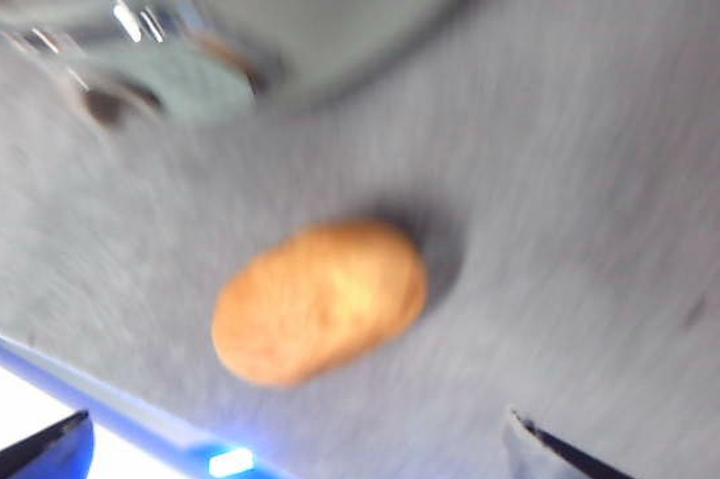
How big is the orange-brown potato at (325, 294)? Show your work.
Actual size ≈ 9.2 cm
Edge pixels: (217, 349), (415, 250)
Apparent size = √((415 − 217)² + (349 − 250)²) = 221 px
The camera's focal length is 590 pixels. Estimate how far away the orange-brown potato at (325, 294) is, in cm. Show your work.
Distance = focal length × actual size / apparent size = 590 × 9.2 / 221 = 24.6 cm
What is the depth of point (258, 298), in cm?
23.9
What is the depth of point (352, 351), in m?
0.24
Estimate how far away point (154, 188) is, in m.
0.33
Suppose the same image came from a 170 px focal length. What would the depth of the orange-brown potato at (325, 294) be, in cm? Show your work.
Distance = focal length × actual size / apparent size = 170 × 9.2 / 221 = 7.1 cm
